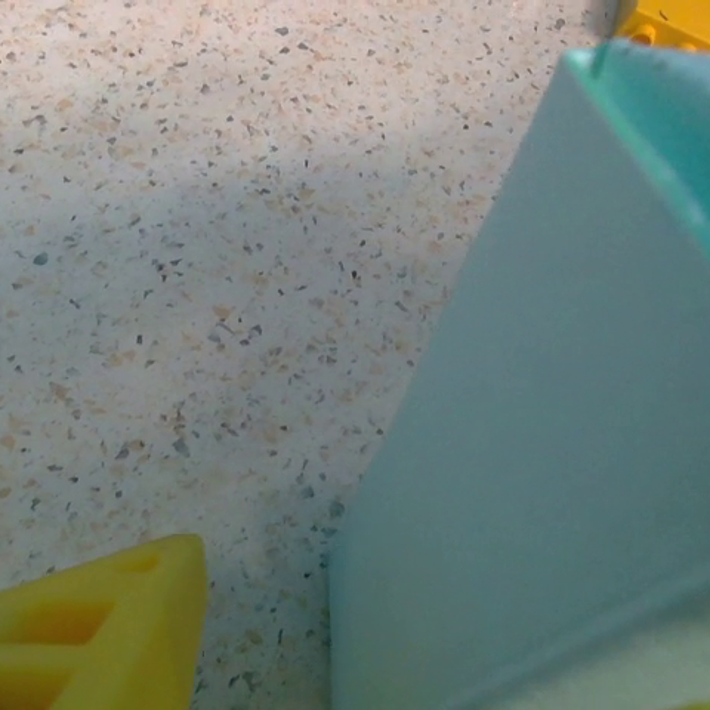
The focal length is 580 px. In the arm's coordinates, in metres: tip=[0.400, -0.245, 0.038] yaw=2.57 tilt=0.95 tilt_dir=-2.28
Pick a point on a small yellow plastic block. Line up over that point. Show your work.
Small yellow plastic block: at (660, 22)
Where the gripper would land: (283, 581)
Offset right in the image: about 0.127 m
Offset up in the image: about 0.184 m
Image right, in the arm's axes = (cos(yaw), sin(yaw)) = (cos(2.57), sin(2.57)) = (-0.841, 0.541)
Image up, in the arm's axes = (-sin(yaw), cos(yaw)) = (-0.541, -0.841)
Move = offset right * image right + offset up * image up = 0.127 * (-0.841, 0.541) + 0.184 * (-0.541, -0.841) = (-0.206, -0.086) m
Target = tip + move = (0.400, -0.245) + (-0.206, -0.086) = (0.194, -0.331) m
Length of the move = sqrt((-0.206)^2 + (-0.086)^2) = 0.223 m
Already lined up (within 0.02 m)? 0.223 >= 0.02, so no
